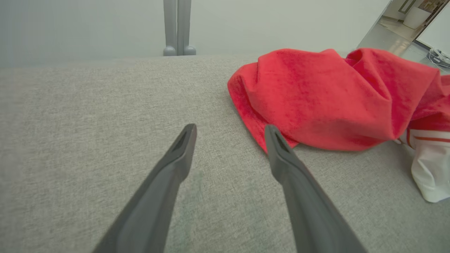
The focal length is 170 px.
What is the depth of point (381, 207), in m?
0.161
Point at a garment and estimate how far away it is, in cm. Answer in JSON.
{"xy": [334, 98], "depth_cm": 15.5}
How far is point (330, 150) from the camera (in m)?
0.193
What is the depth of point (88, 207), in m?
0.116
